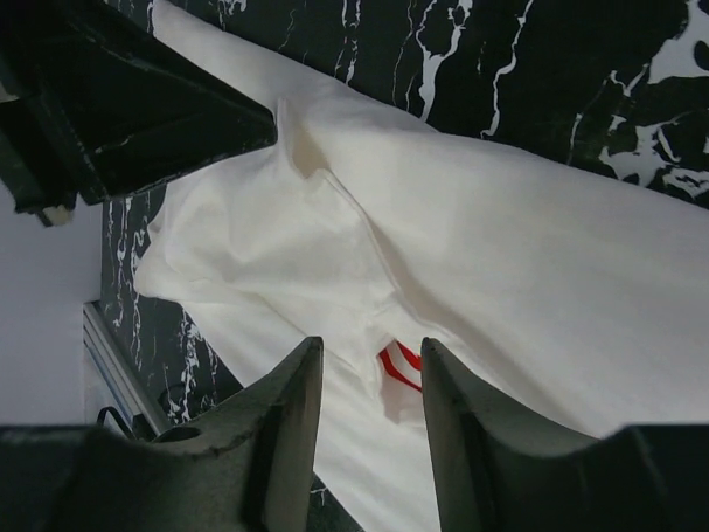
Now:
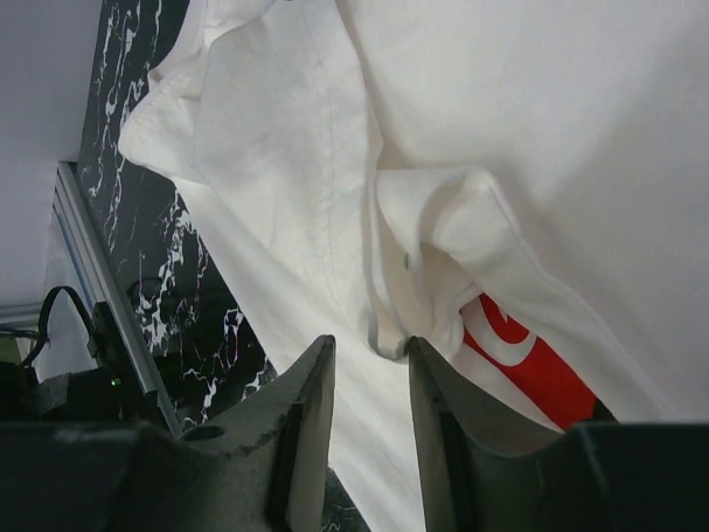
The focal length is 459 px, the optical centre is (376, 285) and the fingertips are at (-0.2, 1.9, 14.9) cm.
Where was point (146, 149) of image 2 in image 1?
[156, 283]
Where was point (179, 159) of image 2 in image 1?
[185, 288]
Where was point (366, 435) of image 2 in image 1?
[363, 473]
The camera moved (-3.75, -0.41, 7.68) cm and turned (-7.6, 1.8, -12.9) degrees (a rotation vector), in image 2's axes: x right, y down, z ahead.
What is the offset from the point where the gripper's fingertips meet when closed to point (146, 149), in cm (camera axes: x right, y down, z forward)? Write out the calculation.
In image 1: (156, 283)
Lens distortion: small, but the point shifts too little to triangulate reliably
Depth ≈ 29.0 cm
Right of the camera ≈ -14.7 cm
Down from the camera ≈ -8.7 cm
Offset = (right, down, depth) − fingertips = (-14.7, -8.7, 29.0) − (-0.2, 1.9, 14.9) = (-14.5, -10.6, 14.1) cm
Between the fingers? no
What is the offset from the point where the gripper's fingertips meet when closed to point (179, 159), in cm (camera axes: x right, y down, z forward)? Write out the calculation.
In image 1: (185, 288)
Lens distortion: small
Without the rotation = (185, 288) rotated by (7.6, -1.8, 12.9) degrees = (176, 181)
Parallax in y = 181 − 159 = 22 px
Pixels from centre = 181 − 285 = -104 px
Depth = (focal length × move down − pixels from centre × move ahead) ÷ parallax = (459 × (-0.41) − (-104) × 7.68) ÷ 22 = (-188.19 − (-798.72)) ÷ 22 = 610.53 ÷ 22 = 27.8 cm
Right of the camera = (x − centre x) × depth ÷ focal length = (179 − 376) × 27.8 ÷ 459 = -11.9 cm
Down from the camera = (y − centre y) × depth ÷ focal length = (159 − 285) × 27.8 ÷ 459 = -7.6 cm
Offset = (right, down, depth) − fingertips = (-11.9, -7.6, 27.8) − (-0.2, 1.9, 14.9) = (-11.7, -9.5, 12.9) cm
Between the fingers? no
